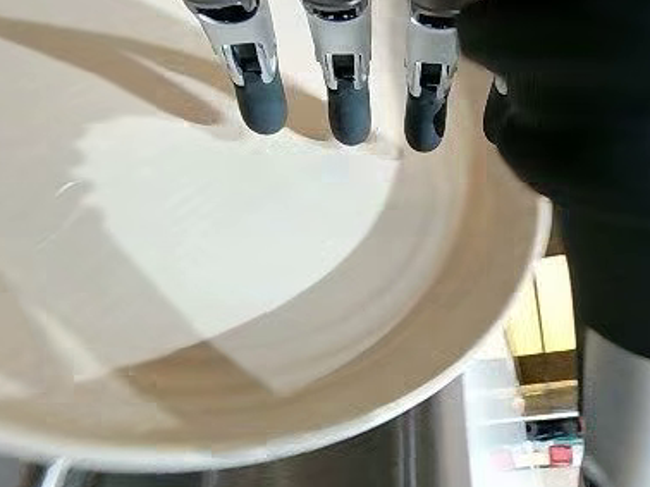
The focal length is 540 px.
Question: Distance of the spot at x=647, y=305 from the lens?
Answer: 0.056 m.

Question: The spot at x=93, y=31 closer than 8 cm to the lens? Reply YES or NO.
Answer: NO.

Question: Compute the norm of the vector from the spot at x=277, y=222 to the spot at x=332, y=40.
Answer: 0.057 m.

